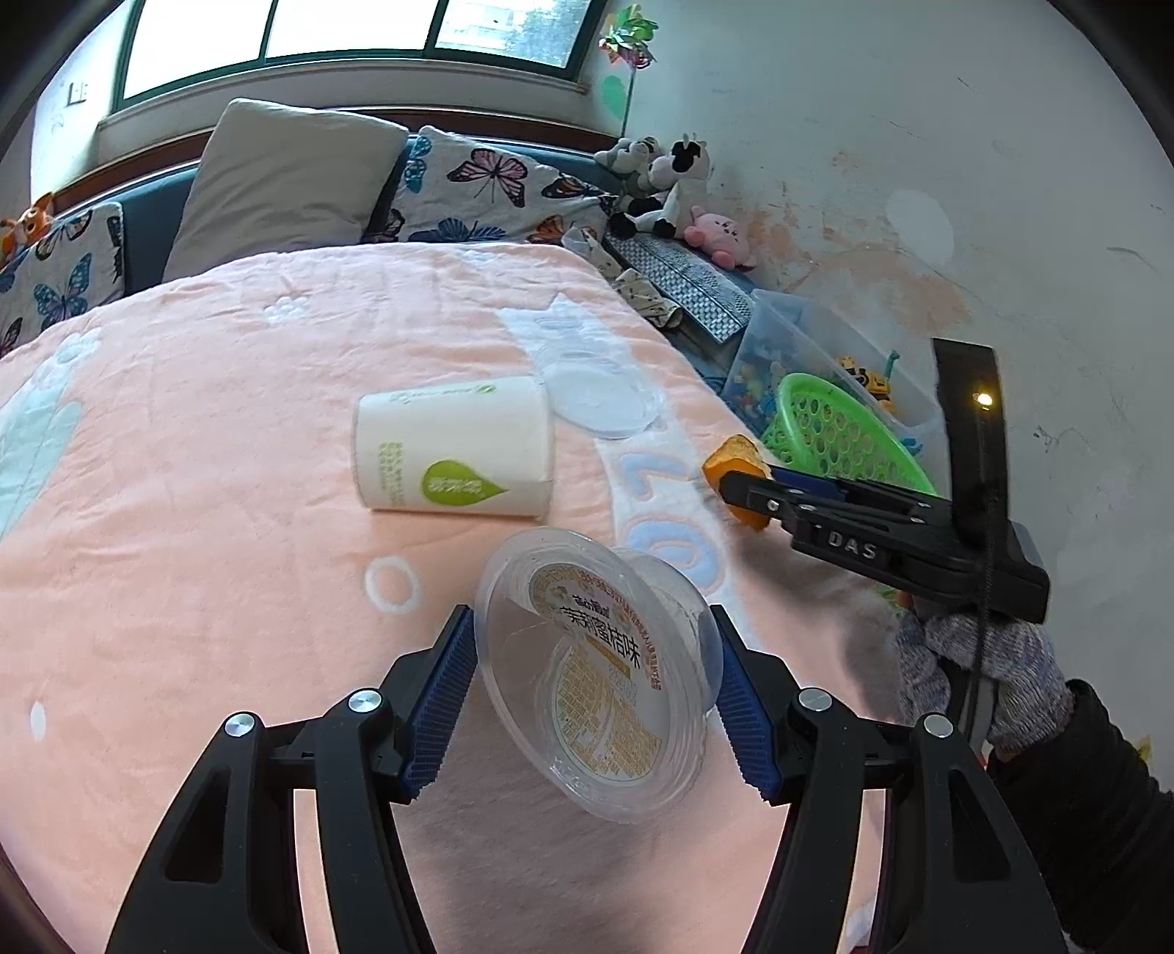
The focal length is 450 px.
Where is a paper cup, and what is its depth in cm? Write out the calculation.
Location: (470, 445)
Endpoints: (450, 511), (456, 383)
Size in the image = √((456 - 450)² + (511 - 383)²) = 128 px
Physical size ≈ 5.5 cm
Distance = focal length · physical size / size in the image = 450 · 5.5 / 128 = 19.3 cm
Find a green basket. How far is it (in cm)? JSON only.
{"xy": [821, 432], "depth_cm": 46.9}
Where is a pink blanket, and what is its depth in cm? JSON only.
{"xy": [221, 392], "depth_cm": 21.6}
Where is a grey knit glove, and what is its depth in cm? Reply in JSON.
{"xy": [927, 690], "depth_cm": 15.5}
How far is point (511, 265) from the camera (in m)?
0.43
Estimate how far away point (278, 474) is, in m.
0.20
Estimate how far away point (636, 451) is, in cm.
28.5
